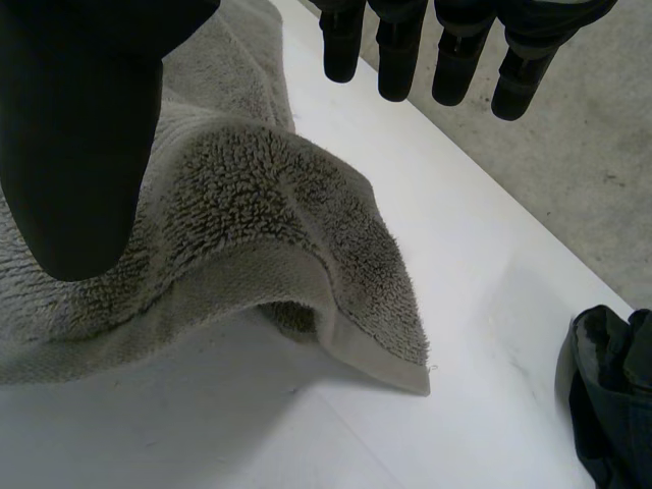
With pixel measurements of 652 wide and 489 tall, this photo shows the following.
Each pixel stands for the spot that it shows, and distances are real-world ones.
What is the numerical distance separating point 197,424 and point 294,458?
0.04 meters

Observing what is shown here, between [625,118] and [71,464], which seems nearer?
[71,464]

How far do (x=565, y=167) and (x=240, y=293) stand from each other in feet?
2.02

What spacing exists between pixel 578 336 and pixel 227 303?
36.8 centimetres

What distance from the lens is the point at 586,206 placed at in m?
0.58

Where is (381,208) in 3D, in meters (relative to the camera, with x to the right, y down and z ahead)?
(0.050, -0.028, 0.340)

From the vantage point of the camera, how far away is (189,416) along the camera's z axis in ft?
0.50

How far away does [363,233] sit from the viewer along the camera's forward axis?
0.594 ft

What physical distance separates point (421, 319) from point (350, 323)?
0.10 meters

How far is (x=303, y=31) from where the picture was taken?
0.57 metres

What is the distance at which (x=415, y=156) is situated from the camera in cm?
48.0

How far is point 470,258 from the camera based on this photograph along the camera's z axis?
1.224 feet

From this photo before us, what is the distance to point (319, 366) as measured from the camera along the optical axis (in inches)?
7.76

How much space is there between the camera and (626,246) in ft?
1.88

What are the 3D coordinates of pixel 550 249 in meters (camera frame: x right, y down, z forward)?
(0.315, 0.011, 0.551)

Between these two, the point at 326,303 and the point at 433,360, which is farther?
the point at 433,360

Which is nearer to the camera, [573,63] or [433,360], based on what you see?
[433,360]

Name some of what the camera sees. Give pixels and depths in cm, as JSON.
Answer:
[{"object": "grey towel", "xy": [255, 214], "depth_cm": 11.4}, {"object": "dark cloth", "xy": [610, 397], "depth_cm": 26.0}]
